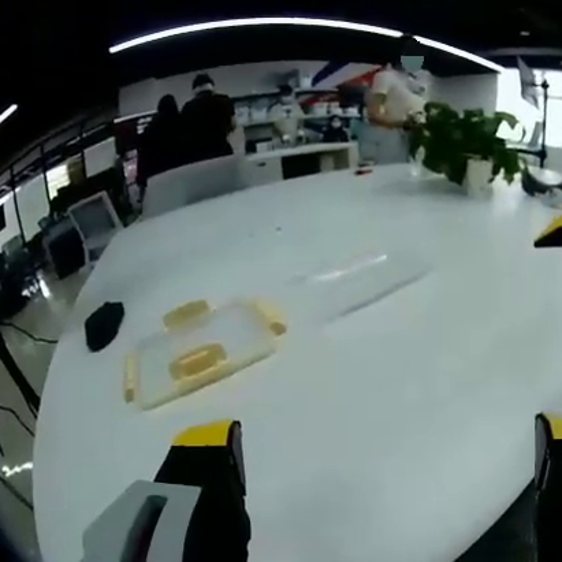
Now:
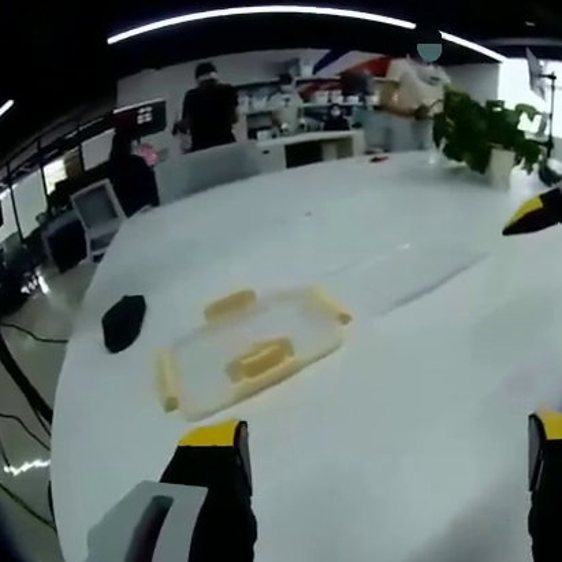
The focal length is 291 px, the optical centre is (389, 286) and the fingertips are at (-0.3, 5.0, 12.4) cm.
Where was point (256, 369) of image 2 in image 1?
[193, 370]
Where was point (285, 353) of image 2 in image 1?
[217, 357]
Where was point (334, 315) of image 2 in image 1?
[268, 324]
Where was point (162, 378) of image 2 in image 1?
[125, 374]
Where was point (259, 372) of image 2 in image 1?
[195, 372]
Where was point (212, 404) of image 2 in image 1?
[159, 397]
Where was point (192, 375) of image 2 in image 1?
[149, 373]
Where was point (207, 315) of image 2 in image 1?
[166, 321]
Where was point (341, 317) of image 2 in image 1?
[274, 327]
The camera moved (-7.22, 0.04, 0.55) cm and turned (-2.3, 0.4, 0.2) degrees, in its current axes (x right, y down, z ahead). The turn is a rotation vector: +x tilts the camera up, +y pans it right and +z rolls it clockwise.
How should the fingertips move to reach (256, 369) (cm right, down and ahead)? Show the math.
In image 1: (193, 370)
Lens distortion: too large to triangulate
Estimated depth: about 20.8 cm
Right of the camera: about -10.6 cm
Down from the camera: about 6.6 cm
From the fingertips = (right, down, depth) - fingertips = (-10.6, 6.6, 20.8) - (-0.3, 5.0, 12.4) = (-10.3, 1.6, 8.4) cm
Would the fingertips close on that exact spot? no
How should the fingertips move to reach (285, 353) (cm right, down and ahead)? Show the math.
In image 1: (217, 357)
Lens distortion: too large to triangulate
Estimated depth: about 22.4 cm
Right of the camera: about -8.6 cm
Down from the camera: about 5.5 cm
From the fingertips = (right, down, depth) - fingertips = (-8.6, 5.5, 22.4) - (-0.3, 5.0, 12.4) = (-8.3, 0.5, 10.0) cm
Would the fingertips close on that exact spot? no
